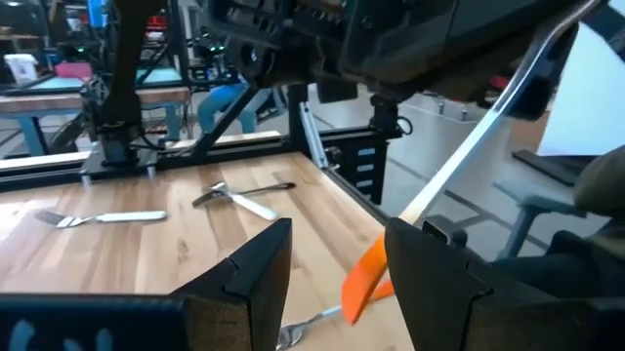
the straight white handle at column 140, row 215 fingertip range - 44.4 cm
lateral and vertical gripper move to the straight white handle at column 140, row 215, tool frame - left 26.8 cm, down 15.5 cm
